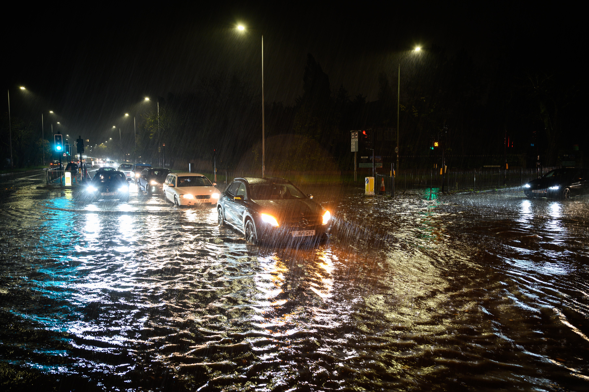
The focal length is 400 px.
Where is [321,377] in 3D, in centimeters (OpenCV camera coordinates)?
(24, 163, 360)

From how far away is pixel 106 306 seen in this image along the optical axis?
5.44m

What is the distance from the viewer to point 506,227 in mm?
11797

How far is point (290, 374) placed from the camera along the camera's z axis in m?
3.65

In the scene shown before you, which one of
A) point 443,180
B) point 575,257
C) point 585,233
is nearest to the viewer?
point 575,257

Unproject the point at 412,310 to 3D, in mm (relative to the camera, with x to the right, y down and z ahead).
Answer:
(1544, 1507, 5270)

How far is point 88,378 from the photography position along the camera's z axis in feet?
11.8

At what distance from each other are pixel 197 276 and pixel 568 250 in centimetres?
787

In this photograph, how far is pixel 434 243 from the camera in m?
9.73

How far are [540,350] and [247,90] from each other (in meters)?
52.3

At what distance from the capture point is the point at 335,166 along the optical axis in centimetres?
4481

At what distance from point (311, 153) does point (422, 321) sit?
38.5m

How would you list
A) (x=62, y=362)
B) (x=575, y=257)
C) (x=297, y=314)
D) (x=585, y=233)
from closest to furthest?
(x=62, y=362) → (x=297, y=314) → (x=575, y=257) → (x=585, y=233)

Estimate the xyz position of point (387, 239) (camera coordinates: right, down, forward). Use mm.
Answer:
(2393, 1105, 10289)

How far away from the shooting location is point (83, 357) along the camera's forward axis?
13.1ft

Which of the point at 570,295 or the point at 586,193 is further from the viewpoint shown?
the point at 586,193

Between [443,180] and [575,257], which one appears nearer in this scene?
[575,257]

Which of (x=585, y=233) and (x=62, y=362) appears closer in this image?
(x=62, y=362)

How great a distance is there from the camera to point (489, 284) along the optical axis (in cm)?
646

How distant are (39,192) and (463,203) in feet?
79.0

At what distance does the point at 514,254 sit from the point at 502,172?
24.1 m

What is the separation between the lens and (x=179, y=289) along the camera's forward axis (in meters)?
6.15

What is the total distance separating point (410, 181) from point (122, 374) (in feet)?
110
